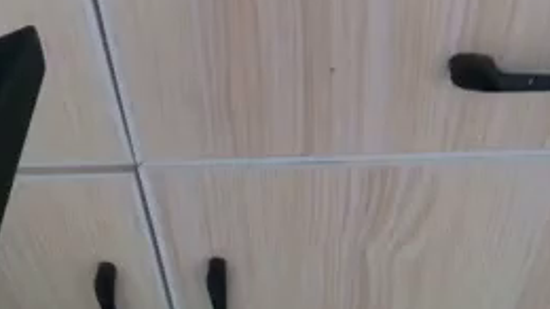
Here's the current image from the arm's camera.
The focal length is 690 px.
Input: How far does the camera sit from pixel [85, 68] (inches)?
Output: Pixel [85, 68] sits about 12.5 in away.
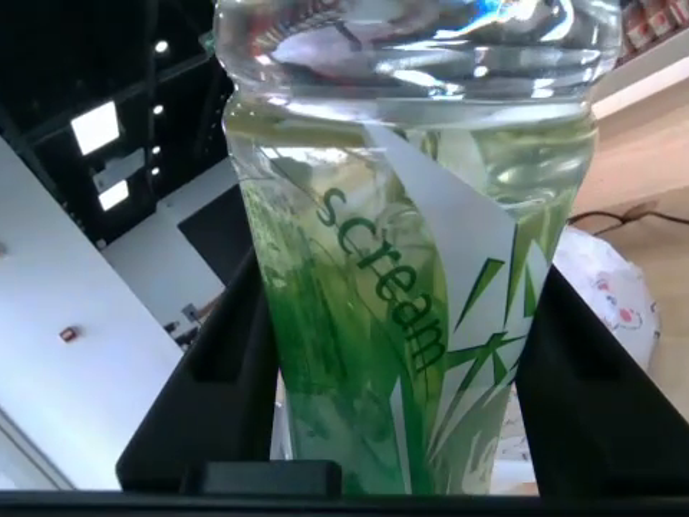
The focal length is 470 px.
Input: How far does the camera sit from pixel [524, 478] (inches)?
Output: Pixel [524, 478] sits about 14.7 in away.
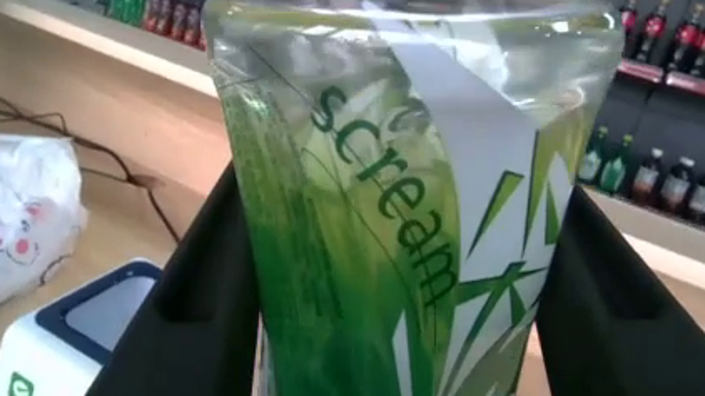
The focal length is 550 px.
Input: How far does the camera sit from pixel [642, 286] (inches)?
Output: Pixel [642, 286] sits about 3.5 in away.
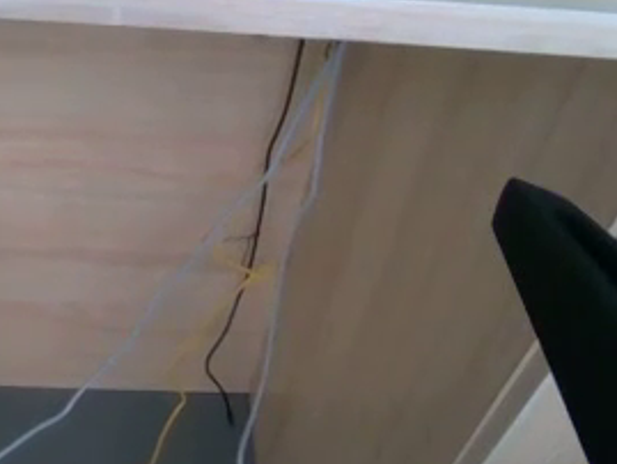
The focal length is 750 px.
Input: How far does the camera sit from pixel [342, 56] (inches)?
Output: Pixel [342, 56] sits about 34.2 in away.
